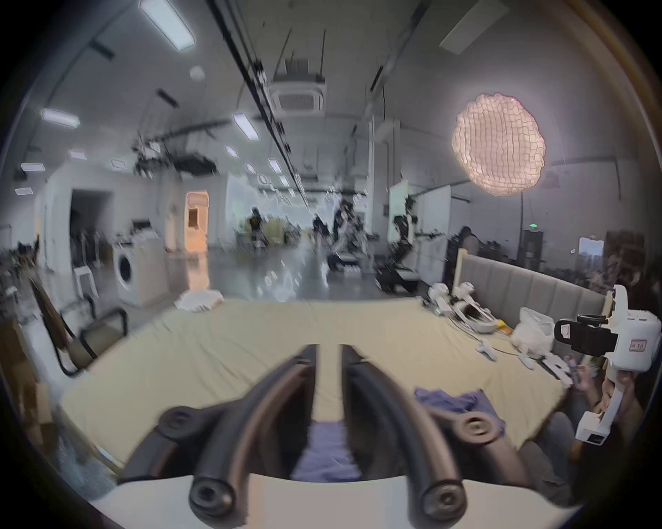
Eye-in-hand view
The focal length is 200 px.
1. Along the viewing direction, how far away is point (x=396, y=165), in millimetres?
Approximately 5800 mm.
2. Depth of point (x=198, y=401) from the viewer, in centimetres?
Approximately 36.6 cm.
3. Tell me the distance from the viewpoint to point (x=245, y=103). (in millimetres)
Approximately 4101 mm.
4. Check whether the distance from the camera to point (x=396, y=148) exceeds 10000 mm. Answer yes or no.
No.
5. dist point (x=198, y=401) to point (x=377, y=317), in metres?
Approximately 0.913 m.
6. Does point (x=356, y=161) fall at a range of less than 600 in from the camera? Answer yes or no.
Yes.
